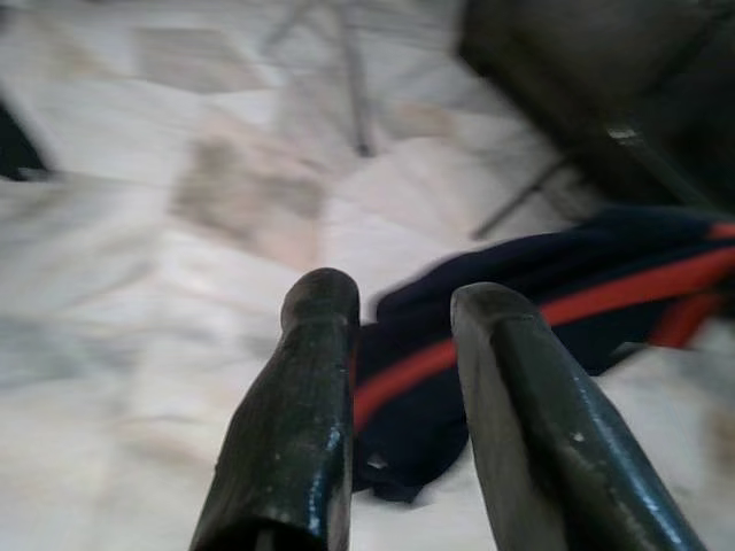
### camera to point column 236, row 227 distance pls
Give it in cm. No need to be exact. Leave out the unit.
95

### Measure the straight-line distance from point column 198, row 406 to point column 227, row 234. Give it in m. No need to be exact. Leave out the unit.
0.34

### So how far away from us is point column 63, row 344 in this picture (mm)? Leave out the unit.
782

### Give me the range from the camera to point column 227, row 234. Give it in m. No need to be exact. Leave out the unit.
0.94

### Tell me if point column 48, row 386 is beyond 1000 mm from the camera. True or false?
false

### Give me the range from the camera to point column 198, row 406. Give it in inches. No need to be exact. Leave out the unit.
31

